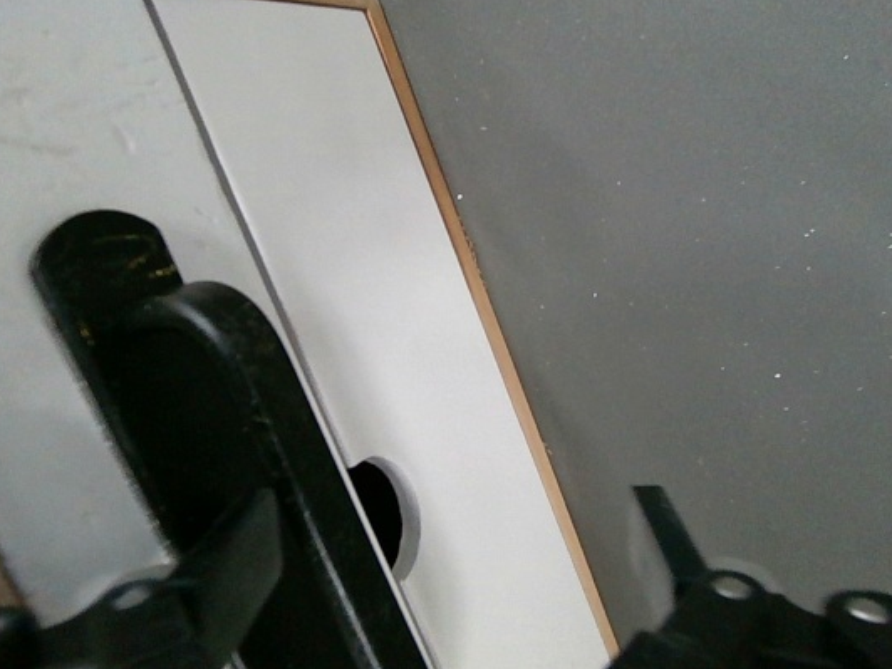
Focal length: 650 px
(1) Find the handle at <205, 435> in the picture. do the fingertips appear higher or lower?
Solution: lower
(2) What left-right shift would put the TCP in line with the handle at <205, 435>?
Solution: left 49 mm
